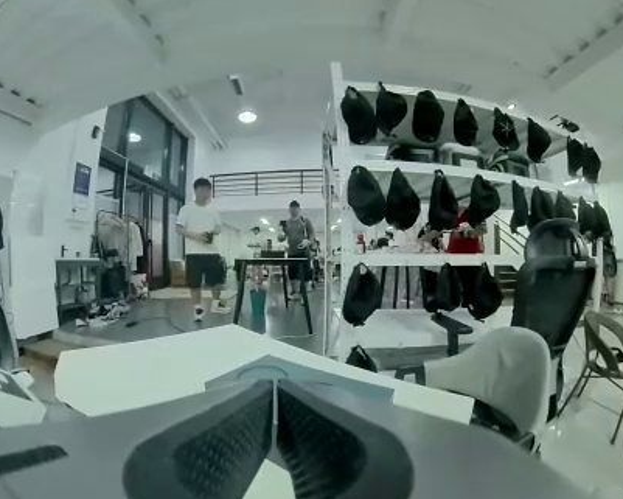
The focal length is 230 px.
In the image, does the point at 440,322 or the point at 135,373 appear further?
the point at 440,322

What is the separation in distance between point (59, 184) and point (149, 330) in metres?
2.274

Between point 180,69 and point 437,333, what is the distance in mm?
2668

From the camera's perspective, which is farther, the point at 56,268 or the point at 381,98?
the point at 56,268

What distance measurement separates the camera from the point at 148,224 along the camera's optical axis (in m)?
4.181

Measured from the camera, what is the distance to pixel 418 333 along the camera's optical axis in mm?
1118

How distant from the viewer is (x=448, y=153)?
1.239m

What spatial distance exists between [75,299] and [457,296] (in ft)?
12.644

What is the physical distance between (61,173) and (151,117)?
293.5 centimetres

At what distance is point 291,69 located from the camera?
5.567 ft

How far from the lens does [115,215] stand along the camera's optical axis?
117.27 inches

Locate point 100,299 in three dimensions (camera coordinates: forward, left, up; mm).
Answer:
(2427, 2909, -678)

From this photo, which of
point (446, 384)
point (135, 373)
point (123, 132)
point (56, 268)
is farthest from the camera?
point (123, 132)

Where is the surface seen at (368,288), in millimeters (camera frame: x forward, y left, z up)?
(966, -240, -159)

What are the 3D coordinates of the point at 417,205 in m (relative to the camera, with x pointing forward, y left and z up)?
(0.964, -0.446, 0.183)

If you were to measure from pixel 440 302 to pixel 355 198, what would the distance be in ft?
1.982

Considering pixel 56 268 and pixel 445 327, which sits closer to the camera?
pixel 445 327

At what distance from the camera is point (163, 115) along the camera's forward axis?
448.0 cm

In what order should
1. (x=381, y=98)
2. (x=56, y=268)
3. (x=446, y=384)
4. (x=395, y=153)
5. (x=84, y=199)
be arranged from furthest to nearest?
(x=84, y=199) → (x=56, y=268) → (x=395, y=153) → (x=381, y=98) → (x=446, y=384)

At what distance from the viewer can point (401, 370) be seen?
84.1 centimetres

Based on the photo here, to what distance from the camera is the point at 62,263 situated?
1834 mm

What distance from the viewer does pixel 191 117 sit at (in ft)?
15.757

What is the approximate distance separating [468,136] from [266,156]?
17.580 feet
